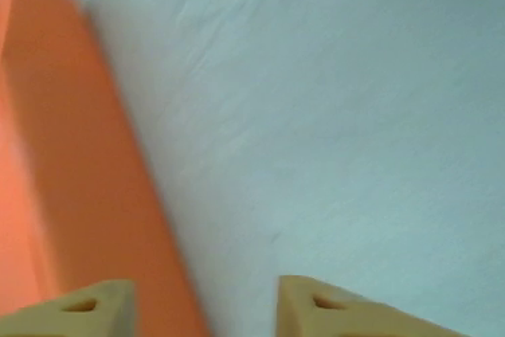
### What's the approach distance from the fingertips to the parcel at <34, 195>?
Around 10.1cm to go.

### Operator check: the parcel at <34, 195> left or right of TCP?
Left for the parcel at <34, 195>.

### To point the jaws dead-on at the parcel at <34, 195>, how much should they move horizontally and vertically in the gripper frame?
You'd move 6.9cm to the left and 5.1cm down.

